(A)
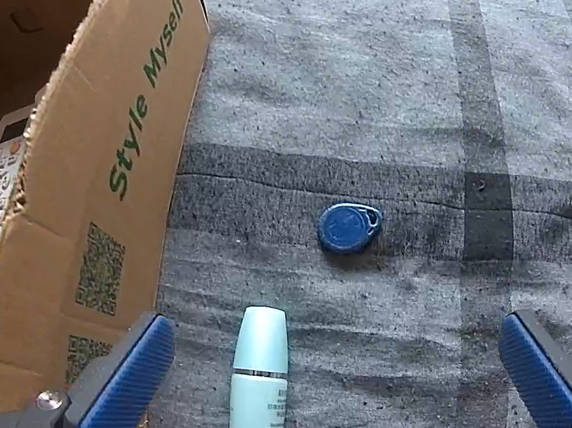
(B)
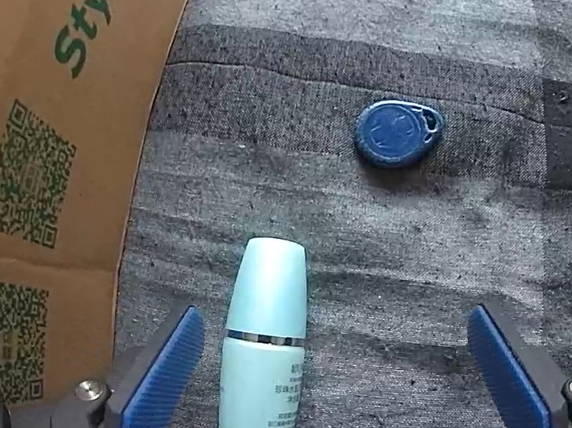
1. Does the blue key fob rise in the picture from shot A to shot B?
yes
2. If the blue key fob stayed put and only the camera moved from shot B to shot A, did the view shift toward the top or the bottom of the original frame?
the top
